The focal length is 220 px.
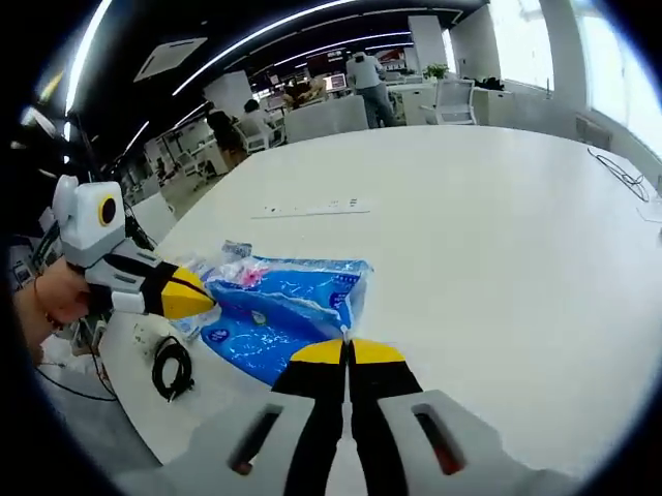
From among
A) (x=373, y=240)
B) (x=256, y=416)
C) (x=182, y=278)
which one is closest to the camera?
(x=256, y=416)

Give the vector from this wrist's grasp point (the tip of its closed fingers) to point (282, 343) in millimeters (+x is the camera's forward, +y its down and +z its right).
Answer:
(12, 18, -54)

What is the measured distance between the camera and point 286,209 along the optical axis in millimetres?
491

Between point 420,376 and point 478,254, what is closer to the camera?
point 420,376

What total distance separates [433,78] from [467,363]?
3.353 metres

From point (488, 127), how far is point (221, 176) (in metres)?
4.310

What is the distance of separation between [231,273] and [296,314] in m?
0.082

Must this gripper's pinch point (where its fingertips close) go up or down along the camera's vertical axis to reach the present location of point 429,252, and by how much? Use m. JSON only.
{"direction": "up", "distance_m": 0.039}

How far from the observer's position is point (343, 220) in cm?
40.4

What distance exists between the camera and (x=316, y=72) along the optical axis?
251.4 cm

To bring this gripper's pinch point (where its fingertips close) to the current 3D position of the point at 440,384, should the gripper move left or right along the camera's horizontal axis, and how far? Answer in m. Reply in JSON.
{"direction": "right", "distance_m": 0.086}

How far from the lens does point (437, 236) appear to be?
1.043 ft

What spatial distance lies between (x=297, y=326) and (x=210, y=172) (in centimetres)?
479.0

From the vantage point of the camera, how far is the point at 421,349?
7.99 inches

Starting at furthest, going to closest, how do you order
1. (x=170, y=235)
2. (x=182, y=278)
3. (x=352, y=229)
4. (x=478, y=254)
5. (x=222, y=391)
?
(x=170, y=235) → (x=352, y=229) → (x=478, y=254) → (x=222, y=391) → (x=182, y=278)

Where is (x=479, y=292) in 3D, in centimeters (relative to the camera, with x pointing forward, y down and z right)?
(22.9, 6.5, 17.1)

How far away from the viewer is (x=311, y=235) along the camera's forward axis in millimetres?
395

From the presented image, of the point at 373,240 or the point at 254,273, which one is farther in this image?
the point at 373,240

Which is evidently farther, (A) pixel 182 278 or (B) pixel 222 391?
(B) pixel 222 391

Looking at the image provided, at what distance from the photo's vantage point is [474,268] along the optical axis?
0.258m

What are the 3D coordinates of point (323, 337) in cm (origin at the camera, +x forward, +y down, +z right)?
(13.1, 6.2, -1.3)

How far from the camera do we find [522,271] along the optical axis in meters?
0.226

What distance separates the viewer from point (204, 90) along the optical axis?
12.497ft

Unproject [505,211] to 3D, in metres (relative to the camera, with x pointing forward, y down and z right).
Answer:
(0.316, -0.055, 0.297)

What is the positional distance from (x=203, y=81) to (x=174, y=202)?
132.41 inches

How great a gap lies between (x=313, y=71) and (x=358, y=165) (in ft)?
10.022

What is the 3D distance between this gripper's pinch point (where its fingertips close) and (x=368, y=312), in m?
0.132
